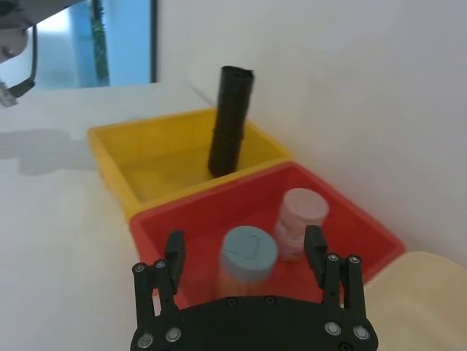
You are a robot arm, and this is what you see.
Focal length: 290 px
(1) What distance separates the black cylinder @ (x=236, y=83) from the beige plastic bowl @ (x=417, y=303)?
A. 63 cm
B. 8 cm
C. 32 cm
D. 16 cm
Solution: C.
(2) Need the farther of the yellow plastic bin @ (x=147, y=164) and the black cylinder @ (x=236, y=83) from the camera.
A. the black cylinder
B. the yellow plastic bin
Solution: B.
